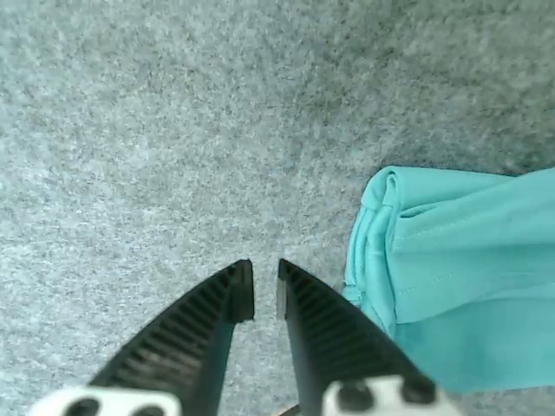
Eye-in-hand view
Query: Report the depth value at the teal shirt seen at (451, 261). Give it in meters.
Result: 0.186 meters
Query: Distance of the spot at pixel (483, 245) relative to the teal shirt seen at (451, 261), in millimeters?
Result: 16 millimeters
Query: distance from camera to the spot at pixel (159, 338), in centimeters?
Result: 9.4 centimeters
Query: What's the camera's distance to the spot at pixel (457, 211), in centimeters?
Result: 17.1 centimeters
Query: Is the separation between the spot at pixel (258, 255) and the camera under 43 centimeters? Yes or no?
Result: yes
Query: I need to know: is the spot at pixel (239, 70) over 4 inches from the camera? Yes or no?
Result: yes
